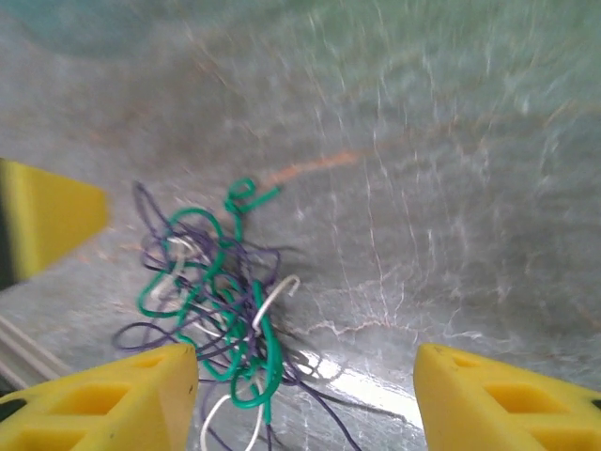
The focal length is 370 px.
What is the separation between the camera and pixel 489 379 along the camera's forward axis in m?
0.072

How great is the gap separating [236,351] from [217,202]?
9.0cm

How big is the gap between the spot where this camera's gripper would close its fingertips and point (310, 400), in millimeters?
105

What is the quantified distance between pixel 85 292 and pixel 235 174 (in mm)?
170

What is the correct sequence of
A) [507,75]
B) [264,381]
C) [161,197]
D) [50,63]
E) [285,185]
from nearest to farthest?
[507,75], [264,381], [285,185], [161,197], [50,63]

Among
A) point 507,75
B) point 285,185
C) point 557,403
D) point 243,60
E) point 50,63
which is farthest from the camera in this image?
point 50,63

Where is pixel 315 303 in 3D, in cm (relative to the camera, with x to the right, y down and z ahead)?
(0.5, 4.1, 18.7)

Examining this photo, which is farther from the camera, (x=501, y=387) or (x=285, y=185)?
(x=285, y=185)

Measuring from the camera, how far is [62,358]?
29.6 centimetres

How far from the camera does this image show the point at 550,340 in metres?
0.136

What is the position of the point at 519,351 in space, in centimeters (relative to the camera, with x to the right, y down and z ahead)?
(8.3, 5.0, 14.1)

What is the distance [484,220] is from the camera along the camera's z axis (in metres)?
0.151

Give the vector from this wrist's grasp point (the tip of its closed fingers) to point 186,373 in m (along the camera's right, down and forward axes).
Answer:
(-0.028, 0.001, -0.006)

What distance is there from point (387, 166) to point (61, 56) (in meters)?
0.344

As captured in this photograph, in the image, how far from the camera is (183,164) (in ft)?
0.805

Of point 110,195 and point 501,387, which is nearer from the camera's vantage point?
point 501,387

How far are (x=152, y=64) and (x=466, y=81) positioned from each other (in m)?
0.224

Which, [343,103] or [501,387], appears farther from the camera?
[343,103]

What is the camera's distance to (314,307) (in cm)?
18.7

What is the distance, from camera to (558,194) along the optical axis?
13.9 cm

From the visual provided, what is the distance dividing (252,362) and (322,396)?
38 millimetres

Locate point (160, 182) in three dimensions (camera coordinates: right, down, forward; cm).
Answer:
(-10.1, -2.8, 25.5)

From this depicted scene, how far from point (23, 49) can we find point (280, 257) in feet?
1.300

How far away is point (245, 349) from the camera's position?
0.183 m

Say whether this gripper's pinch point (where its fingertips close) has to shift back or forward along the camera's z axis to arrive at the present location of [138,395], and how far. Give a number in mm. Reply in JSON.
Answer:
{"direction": "back", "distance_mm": 27}

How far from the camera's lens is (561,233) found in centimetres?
13.8

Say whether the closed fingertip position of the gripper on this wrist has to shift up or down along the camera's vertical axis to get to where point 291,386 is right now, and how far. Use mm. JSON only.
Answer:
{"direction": "down", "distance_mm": 50}
